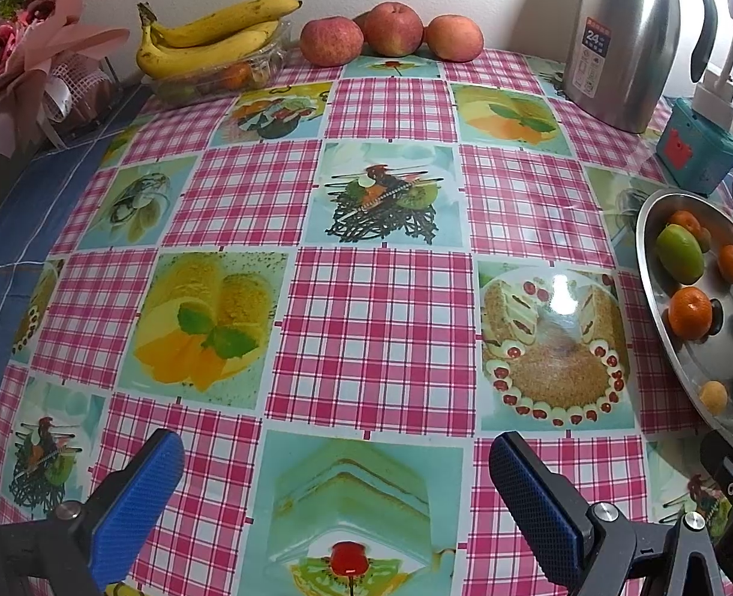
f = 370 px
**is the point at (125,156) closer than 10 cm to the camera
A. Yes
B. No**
B

